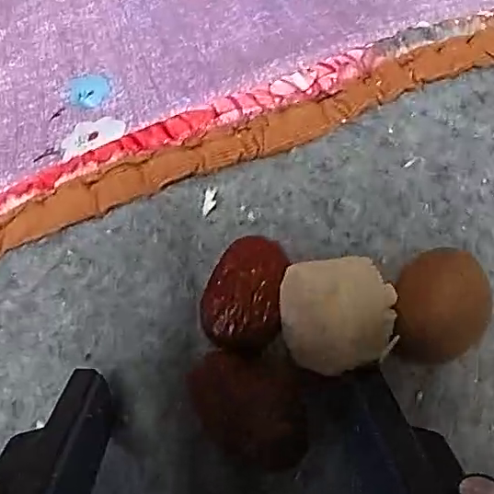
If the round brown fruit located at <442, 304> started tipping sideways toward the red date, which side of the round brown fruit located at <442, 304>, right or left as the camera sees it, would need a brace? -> left
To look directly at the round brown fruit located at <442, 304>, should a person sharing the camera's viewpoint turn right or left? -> right
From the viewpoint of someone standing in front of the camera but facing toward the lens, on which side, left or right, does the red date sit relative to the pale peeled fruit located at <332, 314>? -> right
